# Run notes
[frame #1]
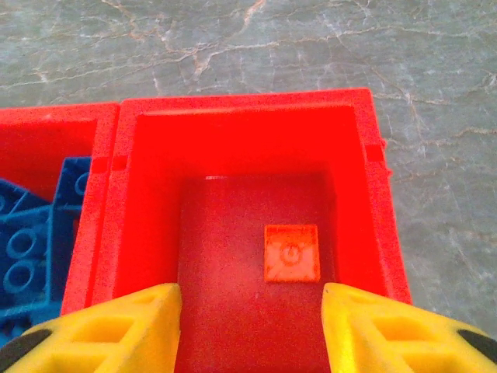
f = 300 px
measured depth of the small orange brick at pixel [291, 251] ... 18.1 cm
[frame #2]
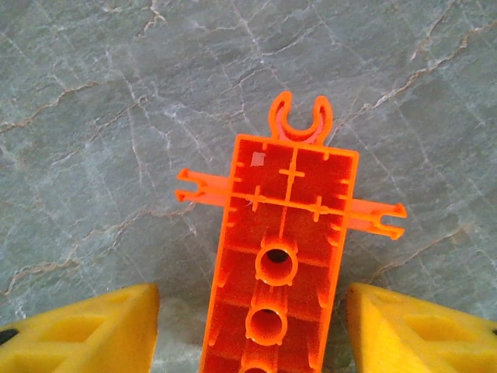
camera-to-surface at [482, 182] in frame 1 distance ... 20.3 cm
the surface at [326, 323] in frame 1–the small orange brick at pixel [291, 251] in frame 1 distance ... 9.1 cm
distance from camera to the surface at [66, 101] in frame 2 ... 10.9 cm
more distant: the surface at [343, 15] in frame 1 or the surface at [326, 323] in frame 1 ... The surface at [343, 15] in frame 1
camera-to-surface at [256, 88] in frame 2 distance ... 10.2 cm
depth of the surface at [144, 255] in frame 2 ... 10.6 cm
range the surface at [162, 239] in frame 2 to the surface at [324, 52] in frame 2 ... 8.3 cm
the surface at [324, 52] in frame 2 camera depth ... 9.9 cm
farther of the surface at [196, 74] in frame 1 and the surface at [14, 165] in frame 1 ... The surface at [196, 74] in frame 1
